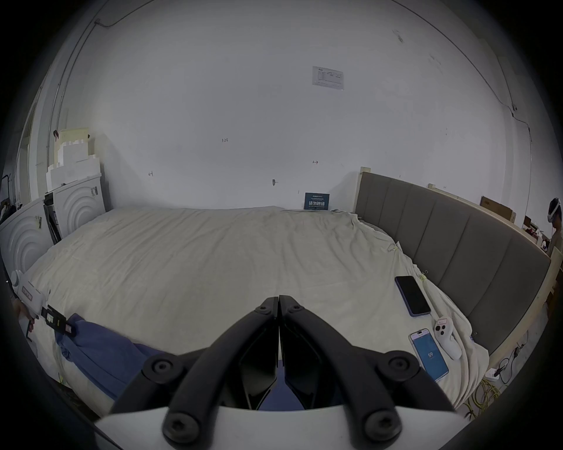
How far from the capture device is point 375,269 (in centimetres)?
50.4

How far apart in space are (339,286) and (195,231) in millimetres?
656

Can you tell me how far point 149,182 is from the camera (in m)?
1.025

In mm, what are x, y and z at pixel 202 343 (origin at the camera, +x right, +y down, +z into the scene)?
(-167, 248, 266)

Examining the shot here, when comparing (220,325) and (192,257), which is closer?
(220,325)

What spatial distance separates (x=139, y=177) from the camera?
3.281ft

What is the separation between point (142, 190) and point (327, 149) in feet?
4.869

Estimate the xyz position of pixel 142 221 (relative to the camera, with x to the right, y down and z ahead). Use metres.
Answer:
(-0.842, -0.021, 0.775)

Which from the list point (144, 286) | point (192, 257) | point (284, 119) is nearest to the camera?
point (144, 286)

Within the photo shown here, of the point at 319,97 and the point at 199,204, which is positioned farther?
the point at 199,204

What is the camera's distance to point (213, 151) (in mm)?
994

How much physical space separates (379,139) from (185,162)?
1.420 m

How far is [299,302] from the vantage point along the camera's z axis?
1.301 ft

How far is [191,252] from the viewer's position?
0.560 m

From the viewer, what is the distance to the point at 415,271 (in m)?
0.449

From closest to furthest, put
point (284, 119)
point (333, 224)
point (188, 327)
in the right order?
point (188, 327)
point (333, 224)
point (284, 119)

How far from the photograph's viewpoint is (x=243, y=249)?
613 mm

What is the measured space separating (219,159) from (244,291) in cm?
91.9

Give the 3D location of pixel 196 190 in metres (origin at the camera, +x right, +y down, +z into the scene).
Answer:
(-0.618, -0.254, 1.086)

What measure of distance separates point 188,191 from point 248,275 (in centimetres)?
93.3

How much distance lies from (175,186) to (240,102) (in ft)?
2.497

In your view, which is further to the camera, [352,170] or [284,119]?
[352,170]

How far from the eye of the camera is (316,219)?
0.944 m
